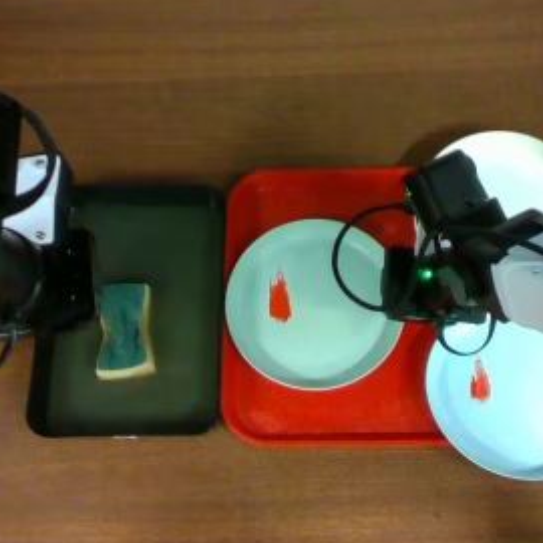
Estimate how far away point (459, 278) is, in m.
0.68
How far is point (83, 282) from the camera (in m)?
0.61
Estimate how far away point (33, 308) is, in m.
0.59
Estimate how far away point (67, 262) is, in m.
0.61
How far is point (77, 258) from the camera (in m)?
0.61
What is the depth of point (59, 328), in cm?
62.6
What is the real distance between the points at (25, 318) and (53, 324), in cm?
1.9
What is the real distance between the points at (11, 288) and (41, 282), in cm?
3.8
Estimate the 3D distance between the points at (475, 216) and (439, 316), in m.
0.14
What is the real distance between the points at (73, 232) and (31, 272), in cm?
5.6
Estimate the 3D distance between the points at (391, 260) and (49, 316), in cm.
33.8
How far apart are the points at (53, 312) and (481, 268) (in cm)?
30.3
